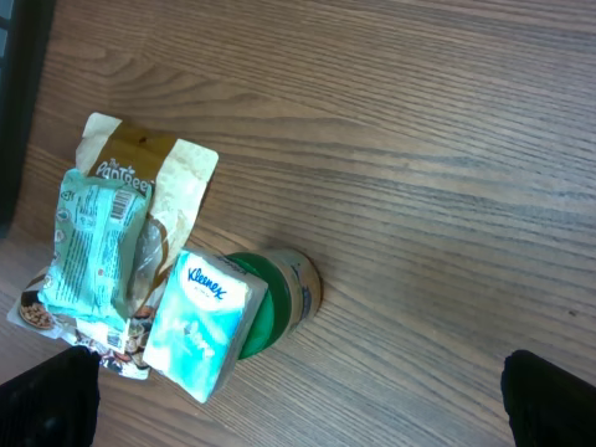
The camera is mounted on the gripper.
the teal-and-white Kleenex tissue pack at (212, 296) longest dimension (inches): 3.0
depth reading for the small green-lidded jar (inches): 10.7
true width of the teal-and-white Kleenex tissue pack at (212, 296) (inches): 2.1
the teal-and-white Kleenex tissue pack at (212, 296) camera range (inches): 8.7
